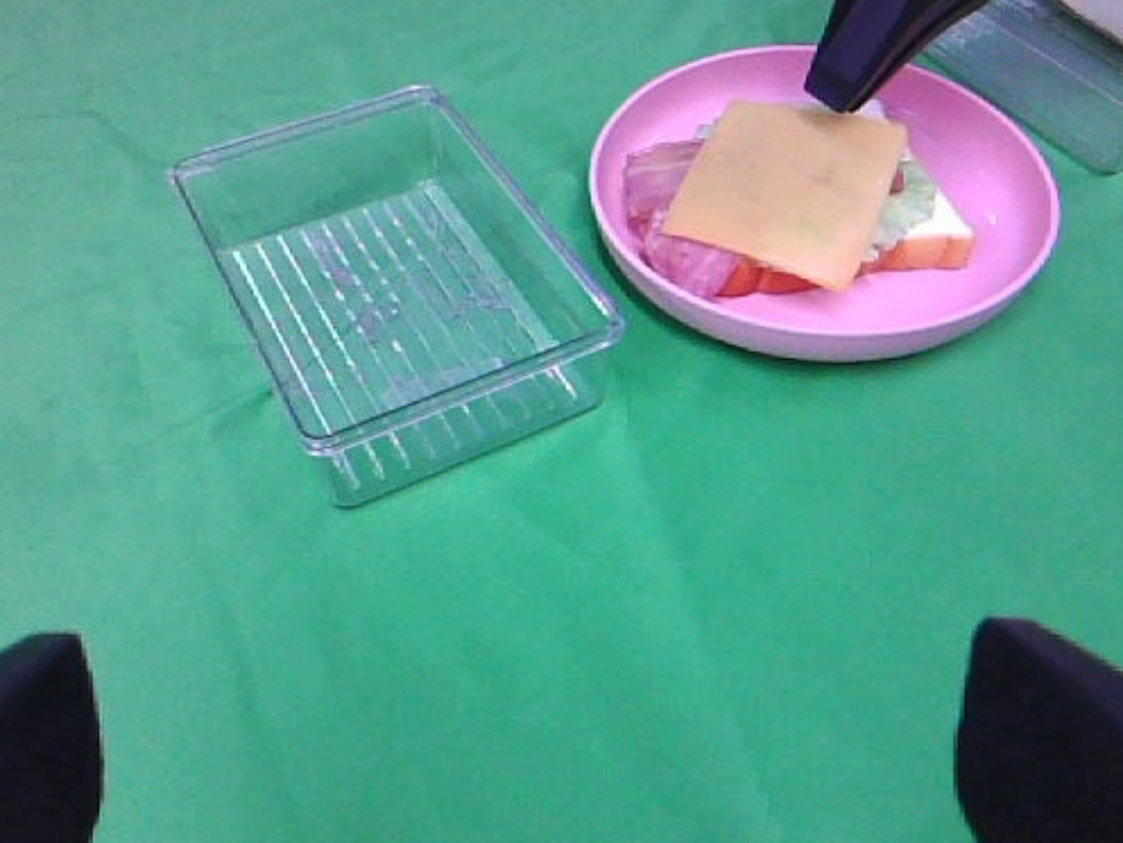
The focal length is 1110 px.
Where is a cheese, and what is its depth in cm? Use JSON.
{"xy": [784, 189], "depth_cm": 50.9}
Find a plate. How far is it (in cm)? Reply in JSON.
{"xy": [895, 313], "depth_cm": 49.5}
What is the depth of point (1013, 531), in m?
0.42
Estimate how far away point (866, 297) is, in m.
0.50
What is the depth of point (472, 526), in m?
0.43
